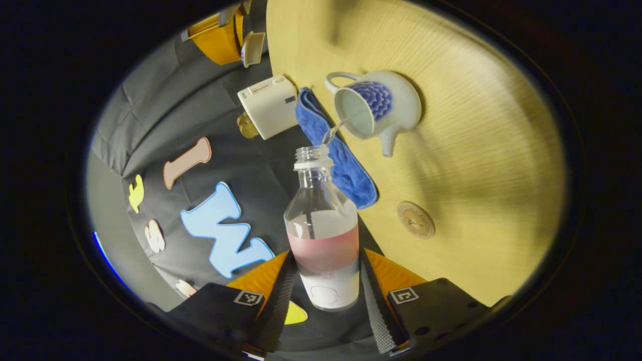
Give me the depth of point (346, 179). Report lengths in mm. about 438 mm
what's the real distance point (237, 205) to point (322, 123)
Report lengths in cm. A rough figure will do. about 46 cm
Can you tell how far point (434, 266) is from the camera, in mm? about 279 mm
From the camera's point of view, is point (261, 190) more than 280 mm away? yes
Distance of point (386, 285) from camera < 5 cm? no
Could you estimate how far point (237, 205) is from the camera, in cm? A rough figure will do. about 55 cm
